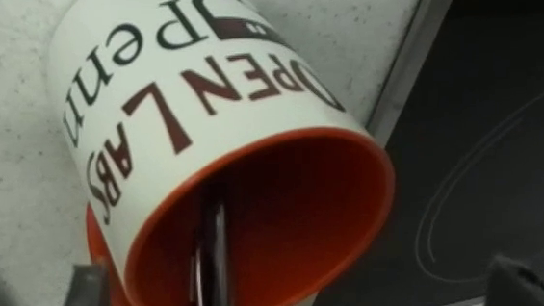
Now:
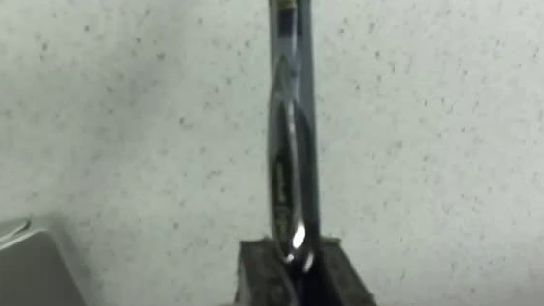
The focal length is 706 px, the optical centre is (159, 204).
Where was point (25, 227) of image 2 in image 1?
out of view
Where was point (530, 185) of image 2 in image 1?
out of view
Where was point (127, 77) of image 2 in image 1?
out of view
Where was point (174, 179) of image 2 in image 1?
out of view
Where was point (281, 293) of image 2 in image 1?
on the gripper
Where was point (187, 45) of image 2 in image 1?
out of view
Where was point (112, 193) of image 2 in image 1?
out of view
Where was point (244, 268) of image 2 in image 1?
on the gripper
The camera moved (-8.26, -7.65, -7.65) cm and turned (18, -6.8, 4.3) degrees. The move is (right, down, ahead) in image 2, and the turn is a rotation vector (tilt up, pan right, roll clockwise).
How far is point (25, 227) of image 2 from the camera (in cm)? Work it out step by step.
Match in image 1: out of view, so can't triangulate
Depth ≈ 23.5 cm
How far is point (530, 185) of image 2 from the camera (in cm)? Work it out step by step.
Match in image 1: out of view, so can't triangulate
Depth ≈ 30.8 cm
